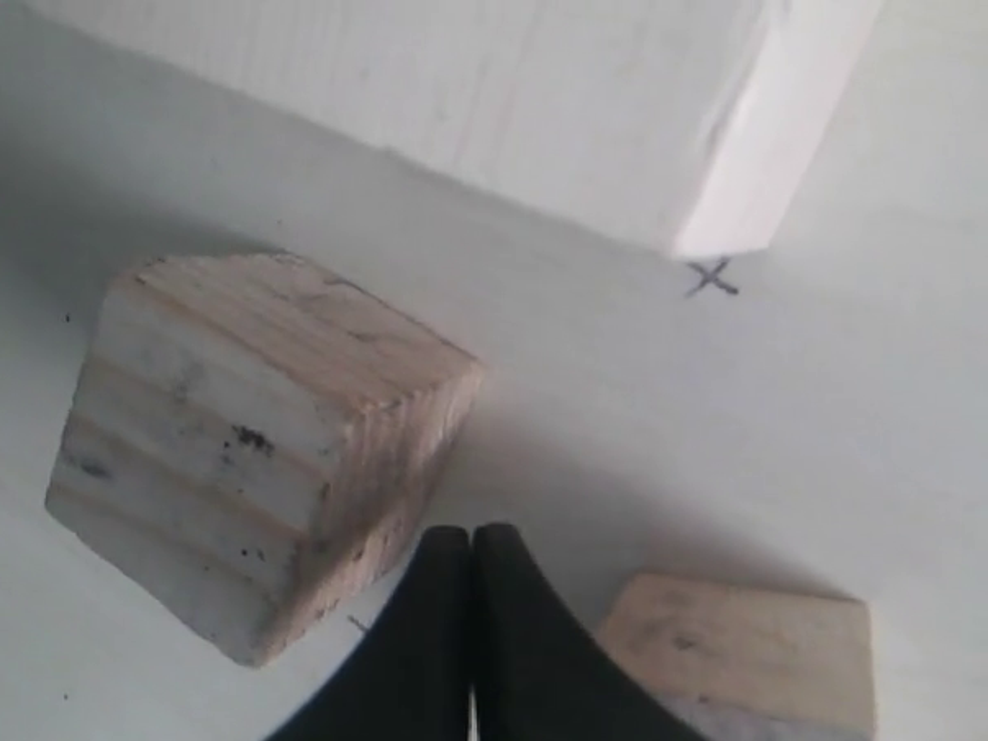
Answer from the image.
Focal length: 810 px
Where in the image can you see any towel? This photo doesn't show any towel.
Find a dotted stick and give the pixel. No dotted stick in view, so I can't say.
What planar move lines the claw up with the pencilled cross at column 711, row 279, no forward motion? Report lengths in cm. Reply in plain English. 4.2 cm to the right and 3.8 cm up.
